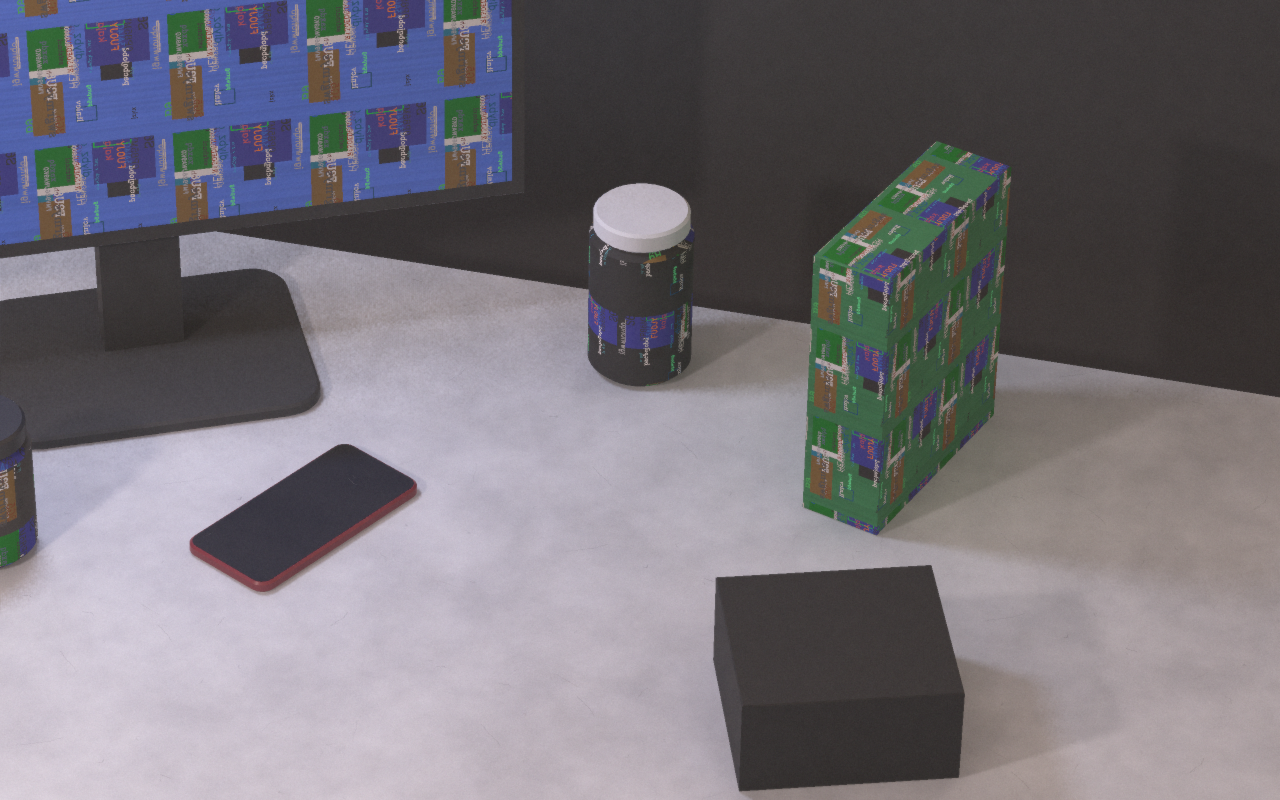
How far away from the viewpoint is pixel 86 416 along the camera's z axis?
3296 millimetres

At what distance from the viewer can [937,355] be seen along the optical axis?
3207 millimetres

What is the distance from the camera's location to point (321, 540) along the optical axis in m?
3.193

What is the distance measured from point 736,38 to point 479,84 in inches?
9.67

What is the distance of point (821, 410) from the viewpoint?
318.8cm

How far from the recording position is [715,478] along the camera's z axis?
10.721 ft

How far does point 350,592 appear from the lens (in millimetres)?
3163

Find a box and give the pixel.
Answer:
(905, 336)

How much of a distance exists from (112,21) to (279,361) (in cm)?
28.9

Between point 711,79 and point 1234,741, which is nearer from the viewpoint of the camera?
point 1234,741

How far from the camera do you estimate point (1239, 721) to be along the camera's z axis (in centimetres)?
307.1

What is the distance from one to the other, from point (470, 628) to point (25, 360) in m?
0.417

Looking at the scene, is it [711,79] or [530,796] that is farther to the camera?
[711,79]

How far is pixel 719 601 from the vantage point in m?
3.058

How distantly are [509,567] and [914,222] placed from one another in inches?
13.66

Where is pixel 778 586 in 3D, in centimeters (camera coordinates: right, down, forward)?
(8.7, 11.7, 306.4)

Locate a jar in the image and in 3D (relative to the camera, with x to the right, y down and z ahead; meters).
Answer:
(640,285), at (0.000, -0.077, 3.294)

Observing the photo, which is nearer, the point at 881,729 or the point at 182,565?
the point at 881,729

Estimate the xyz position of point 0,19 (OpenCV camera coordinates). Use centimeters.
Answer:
(-41.6, -24.8, 317.2)
